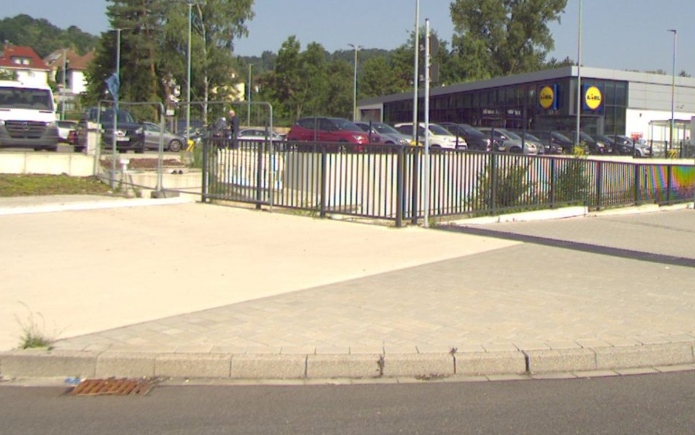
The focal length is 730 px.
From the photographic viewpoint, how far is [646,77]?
197ft

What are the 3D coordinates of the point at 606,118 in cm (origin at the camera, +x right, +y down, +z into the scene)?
(2140, -780, 5913)

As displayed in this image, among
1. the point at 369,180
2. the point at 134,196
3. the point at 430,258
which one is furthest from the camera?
the point at 369,180

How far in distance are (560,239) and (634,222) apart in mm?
5122

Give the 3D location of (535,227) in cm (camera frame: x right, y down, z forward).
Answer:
(332, 15, 1285)

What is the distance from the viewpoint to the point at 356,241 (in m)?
10.3

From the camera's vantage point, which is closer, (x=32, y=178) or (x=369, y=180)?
(x=32, y=178)

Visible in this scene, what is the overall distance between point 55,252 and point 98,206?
520 cm

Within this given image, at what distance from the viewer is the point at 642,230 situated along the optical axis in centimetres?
1337

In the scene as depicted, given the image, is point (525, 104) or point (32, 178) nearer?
point (32, 178)

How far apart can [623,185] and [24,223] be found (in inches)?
551

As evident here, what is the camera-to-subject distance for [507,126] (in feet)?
99.4

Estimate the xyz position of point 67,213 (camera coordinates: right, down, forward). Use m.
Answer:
(-4.73, -0.09, 12.78)

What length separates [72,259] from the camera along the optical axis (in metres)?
8.56

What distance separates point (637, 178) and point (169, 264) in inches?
584

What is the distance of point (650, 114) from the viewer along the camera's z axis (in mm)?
61467

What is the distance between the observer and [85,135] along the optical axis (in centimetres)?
1857

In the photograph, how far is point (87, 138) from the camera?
20.0 meters

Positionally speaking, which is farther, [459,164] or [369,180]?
[459,164]

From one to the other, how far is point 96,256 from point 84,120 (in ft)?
35.1

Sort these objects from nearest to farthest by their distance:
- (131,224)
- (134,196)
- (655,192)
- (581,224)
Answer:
(131,224), (581,224), (134,196), (655,192)

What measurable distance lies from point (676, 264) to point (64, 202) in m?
11.1

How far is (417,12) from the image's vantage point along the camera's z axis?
26103mm
